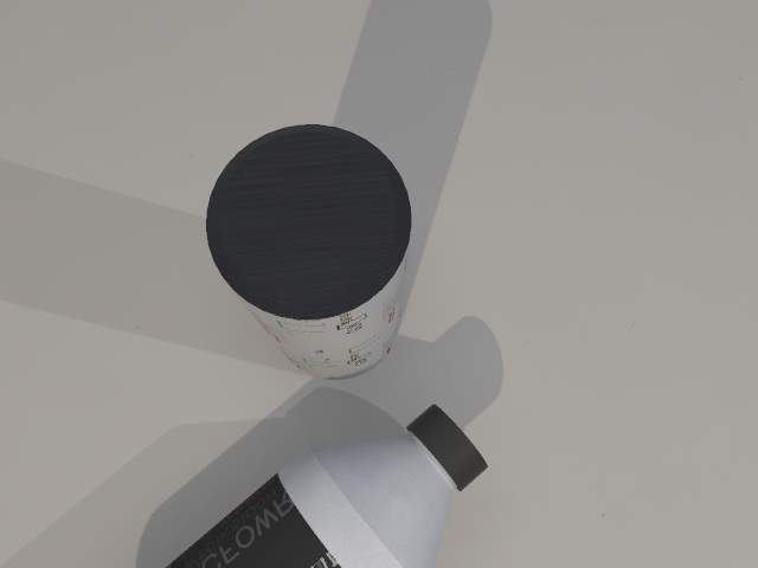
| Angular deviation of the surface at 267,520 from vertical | 50 deg |
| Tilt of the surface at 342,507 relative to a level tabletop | 16 deg |
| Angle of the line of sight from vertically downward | 14 deg |
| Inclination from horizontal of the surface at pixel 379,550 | 16 deg |
